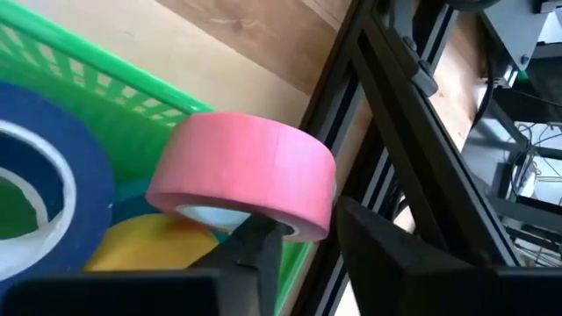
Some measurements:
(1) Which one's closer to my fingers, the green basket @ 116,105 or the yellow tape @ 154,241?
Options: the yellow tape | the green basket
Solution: the yellow tape
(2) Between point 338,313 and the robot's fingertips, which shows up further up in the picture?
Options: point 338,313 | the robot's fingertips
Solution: the robot's fingertips
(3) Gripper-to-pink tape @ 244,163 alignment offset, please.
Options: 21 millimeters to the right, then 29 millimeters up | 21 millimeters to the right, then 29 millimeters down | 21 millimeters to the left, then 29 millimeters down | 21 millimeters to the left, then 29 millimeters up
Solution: 21 millimeters to the left, then 29 millimeters up
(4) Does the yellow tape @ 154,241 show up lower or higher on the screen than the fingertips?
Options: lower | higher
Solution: lower
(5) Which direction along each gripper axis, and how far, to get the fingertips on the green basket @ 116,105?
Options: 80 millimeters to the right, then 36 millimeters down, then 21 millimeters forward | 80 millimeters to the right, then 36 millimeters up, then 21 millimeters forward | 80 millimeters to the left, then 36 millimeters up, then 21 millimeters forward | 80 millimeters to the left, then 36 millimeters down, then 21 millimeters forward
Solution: 80 millimeters to the left, then 36 millimeters up, then 21 millimeters forward
